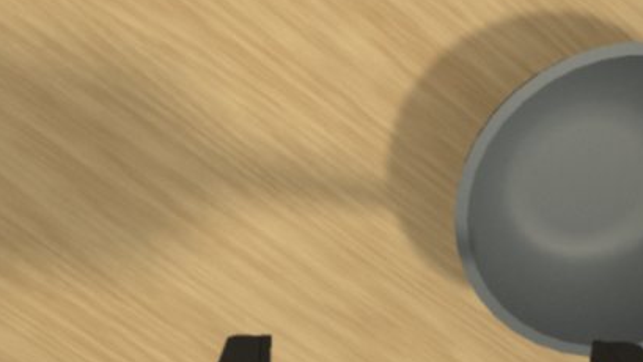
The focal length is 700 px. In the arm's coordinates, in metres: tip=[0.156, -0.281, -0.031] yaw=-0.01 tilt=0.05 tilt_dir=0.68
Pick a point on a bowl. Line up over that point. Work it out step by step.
Bowl: at (617, 199)
Spot straight below the gripper: (379, 224)
Offset right in the image ~ 0.061 m
Offset up in the image ~ 0.009 m
Image right, in the arm's axes = (cos(yaw), sin(yaw)) = (cos(-0.01), sin(-0.01)) = (1.000, -0.010)
Image up, in the arm's axes = (-sin(yaw), cos(yaw)) = (0.010, 1.000)
Move = offset right * image right + offset up * image up = 0.061 * (1.000, -0.010) + 0.009 * (0.010, 1.000) = (0.061, 0.008) m
Goal = tip + move = (0.156, -0.281) + (0.061, 0.008) = (0.217, -0.273) m
Length of the move = sqrt(0.061**2 + 0.008**2) = 0.062 m
Lined up already (within 0.02 m)? 0.062 >= 0.02, so no
